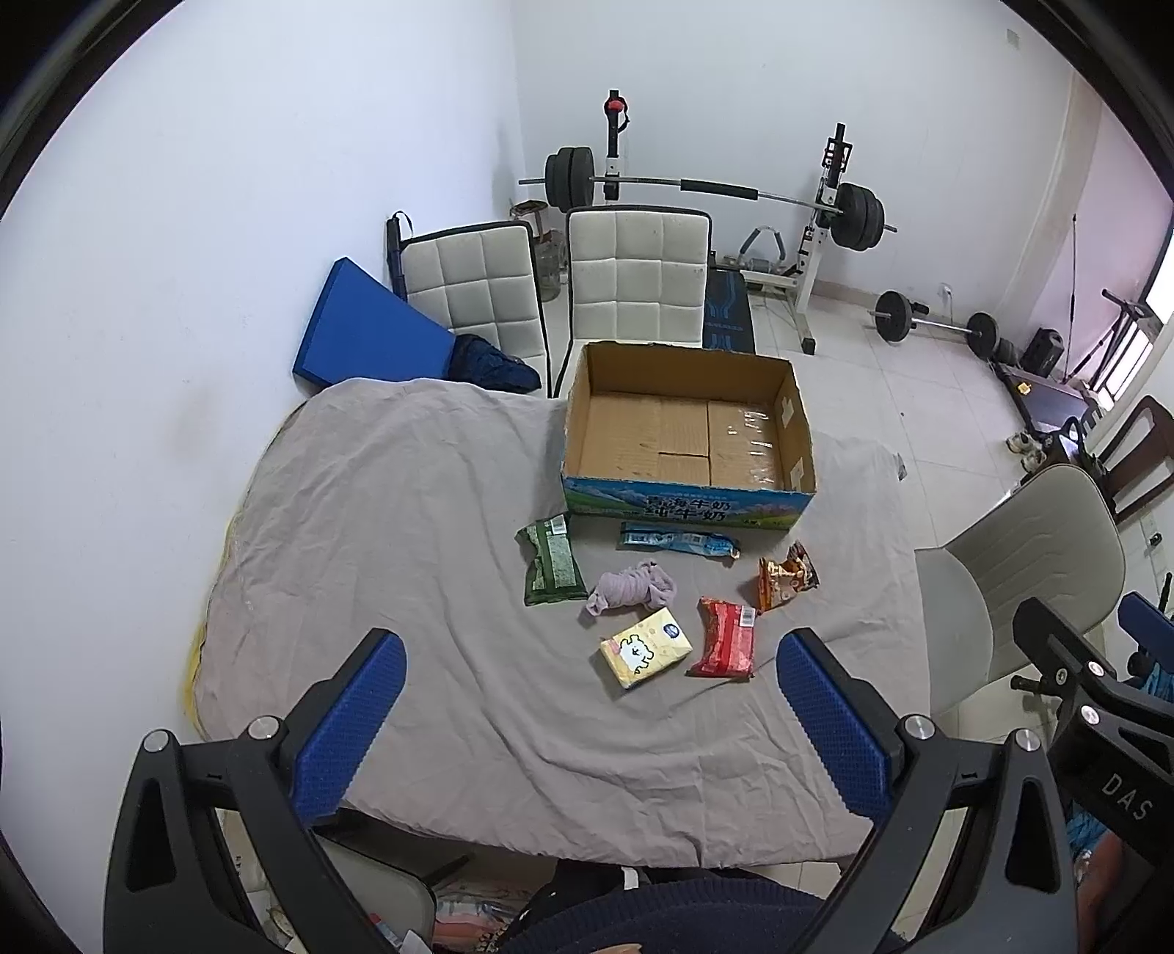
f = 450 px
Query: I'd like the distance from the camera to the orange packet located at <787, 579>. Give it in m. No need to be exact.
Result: 0.53 m
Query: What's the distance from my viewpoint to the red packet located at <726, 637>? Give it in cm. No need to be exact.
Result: 51 cm
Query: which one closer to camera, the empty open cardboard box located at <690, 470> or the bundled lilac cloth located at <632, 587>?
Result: The bundled lilac cloth
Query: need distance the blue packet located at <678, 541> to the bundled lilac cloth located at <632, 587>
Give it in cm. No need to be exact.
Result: 10 cm
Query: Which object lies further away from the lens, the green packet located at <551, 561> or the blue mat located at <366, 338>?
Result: The blue mat
